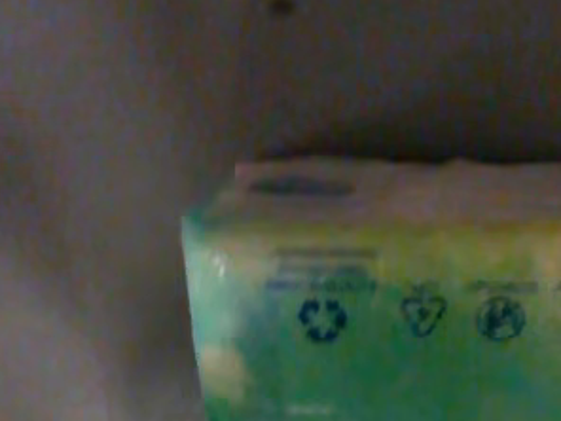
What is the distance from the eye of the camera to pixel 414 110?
84 millimetres

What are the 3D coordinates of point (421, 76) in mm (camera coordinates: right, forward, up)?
(19, 83, 18)

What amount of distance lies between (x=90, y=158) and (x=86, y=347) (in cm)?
3.2

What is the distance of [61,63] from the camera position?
90 millimetres

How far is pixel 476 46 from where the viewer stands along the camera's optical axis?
8.0 centimetres

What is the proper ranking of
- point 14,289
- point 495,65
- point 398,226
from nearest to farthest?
point 398,226
point 495,65
point 14,289

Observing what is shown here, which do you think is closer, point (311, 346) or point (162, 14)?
point (311, 346)

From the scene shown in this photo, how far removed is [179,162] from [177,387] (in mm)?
39

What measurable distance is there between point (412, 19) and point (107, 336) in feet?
0.222

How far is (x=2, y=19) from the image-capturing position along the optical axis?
9.0 centimetres

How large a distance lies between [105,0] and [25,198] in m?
0.032

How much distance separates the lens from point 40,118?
0.306 feet

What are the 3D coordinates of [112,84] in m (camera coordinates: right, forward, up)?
(-0.023, 0.090, 0.017)

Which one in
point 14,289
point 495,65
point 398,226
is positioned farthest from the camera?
point 14,289

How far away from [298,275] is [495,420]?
2.4 centimetres

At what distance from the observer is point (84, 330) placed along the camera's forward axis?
10.3cm

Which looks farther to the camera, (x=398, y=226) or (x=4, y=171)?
(x=4, y=171)

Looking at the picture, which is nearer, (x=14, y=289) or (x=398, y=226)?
(x=398, y=226)

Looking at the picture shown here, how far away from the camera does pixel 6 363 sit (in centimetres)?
10.7

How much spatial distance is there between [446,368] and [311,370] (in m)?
0.013

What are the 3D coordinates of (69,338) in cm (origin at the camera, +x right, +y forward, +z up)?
(-3.4, 10.4, -2.1)

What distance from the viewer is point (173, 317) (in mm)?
100

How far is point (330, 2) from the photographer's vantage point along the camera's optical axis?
3.24 inches
